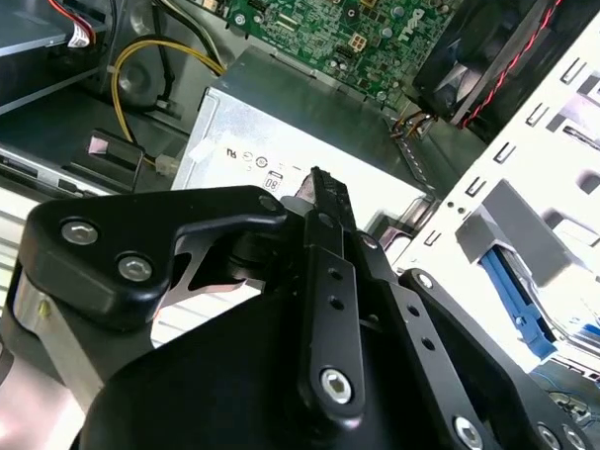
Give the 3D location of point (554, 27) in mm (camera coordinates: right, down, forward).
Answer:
(115, -89, 175)

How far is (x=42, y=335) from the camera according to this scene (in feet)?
0.249

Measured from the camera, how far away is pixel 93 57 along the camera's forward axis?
0.304 meters

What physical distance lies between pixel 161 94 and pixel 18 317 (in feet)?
1.004

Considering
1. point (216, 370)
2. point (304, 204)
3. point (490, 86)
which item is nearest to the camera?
point (216, 370)

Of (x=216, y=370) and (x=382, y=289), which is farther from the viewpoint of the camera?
(x=382, y=289)

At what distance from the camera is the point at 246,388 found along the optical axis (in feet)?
0.213

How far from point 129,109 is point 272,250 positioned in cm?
29.7

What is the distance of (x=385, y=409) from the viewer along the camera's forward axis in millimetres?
71

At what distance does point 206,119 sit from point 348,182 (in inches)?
3.33

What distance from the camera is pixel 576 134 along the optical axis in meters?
0.333

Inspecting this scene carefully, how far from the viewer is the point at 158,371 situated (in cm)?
6.1

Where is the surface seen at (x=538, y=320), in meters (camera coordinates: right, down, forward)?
(0.186, 0.075, 0.306)

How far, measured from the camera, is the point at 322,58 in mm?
317

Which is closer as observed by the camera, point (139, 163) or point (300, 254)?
point (300, 254)

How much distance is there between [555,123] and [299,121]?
0.250m

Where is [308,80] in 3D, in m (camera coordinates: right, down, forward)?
(0.007, -0.122, 0.327)

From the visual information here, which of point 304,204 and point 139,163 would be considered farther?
point 139,163

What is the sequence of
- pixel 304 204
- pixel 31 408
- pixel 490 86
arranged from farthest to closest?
pixel 31 408 > pixel 490 86 > pixel 304 204

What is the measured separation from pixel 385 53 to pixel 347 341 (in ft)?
0.970

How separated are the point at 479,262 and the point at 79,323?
392mm

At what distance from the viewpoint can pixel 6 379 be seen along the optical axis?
384 millimetres

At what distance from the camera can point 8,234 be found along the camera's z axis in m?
0.234
